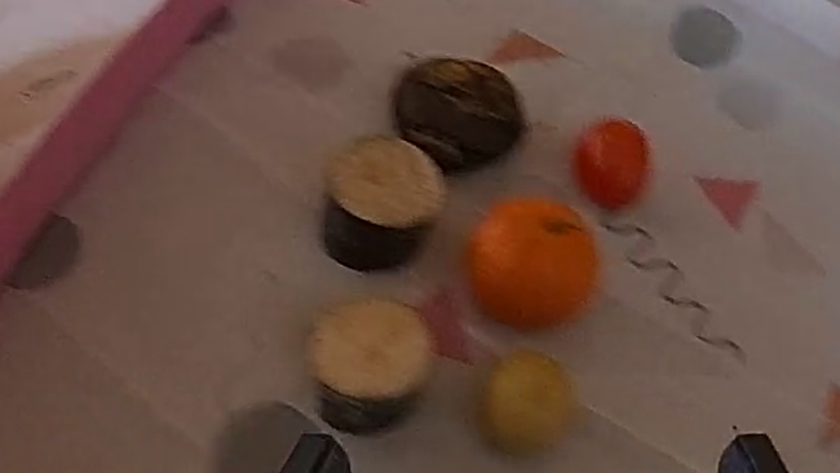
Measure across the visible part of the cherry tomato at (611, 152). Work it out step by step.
Real span ≈ 3.1 cm
Opposite edges: (611, 119), (611, 210)
Span in the image = 210 - 119 = 91 px
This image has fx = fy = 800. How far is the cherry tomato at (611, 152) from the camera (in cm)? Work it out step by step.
Depth = focal length · real span / span in the image = 800 · 3.1 / 91 = 27.3 cm
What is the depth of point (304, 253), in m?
0.24
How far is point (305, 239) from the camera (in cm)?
24.6
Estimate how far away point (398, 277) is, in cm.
24.5
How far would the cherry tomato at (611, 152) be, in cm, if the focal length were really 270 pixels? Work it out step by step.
Depth = focal length · real span / span in the image = 270 · 3.1 / 91 = 9.2 cm
